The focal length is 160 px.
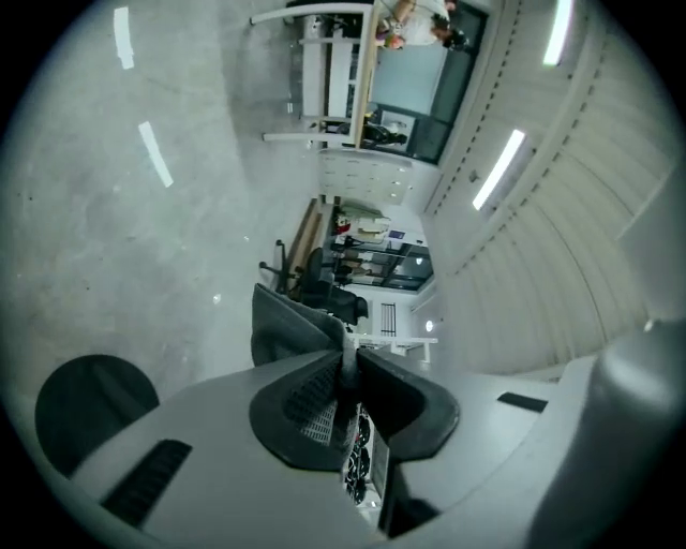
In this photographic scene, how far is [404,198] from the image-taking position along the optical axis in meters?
3.618

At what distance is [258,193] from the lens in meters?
1.182

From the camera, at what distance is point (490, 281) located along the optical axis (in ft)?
6.102

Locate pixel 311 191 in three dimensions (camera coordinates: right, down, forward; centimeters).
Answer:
(-60.9, -145.3, 266.5)

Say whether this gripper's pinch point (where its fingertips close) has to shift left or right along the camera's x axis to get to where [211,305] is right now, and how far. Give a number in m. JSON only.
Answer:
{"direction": "left", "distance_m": 0.818}

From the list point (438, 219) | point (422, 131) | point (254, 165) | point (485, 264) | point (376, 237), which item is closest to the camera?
point (254, 165)

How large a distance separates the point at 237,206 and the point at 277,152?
78.8 centimetres

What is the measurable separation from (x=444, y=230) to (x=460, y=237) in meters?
0.640

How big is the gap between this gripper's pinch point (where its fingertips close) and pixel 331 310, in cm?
159.9

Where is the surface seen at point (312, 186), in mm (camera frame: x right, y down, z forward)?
(-595, -1562, 2666)

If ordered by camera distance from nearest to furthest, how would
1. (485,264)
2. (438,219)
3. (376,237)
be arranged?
(485,264), (438,219), (376,237)

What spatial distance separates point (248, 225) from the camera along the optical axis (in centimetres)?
112.2

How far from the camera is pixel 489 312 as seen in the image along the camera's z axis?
179.8cm

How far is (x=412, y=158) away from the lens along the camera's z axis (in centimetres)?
293.4

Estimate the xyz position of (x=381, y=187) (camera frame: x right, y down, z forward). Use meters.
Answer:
(0.721, -1.749, 3.025)

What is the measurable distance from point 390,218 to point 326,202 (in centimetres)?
172.7

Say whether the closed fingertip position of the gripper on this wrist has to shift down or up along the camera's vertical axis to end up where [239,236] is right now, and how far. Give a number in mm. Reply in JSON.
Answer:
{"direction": "up", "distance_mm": 318}

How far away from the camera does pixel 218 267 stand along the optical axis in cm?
85.3

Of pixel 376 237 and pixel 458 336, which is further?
pixel 376 237

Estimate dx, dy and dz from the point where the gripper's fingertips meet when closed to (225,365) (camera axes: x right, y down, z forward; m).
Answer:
(-0.837, 0.586, 0.765)

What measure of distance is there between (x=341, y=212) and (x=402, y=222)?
1.698 meters

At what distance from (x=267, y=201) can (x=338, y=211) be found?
109.37 inches

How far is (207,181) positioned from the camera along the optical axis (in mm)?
651

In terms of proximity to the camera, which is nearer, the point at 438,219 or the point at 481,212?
the point at 481,212

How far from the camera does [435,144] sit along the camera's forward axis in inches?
103.81

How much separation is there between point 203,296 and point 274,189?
119.3 cm

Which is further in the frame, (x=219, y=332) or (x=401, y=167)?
(x=401, y=167)
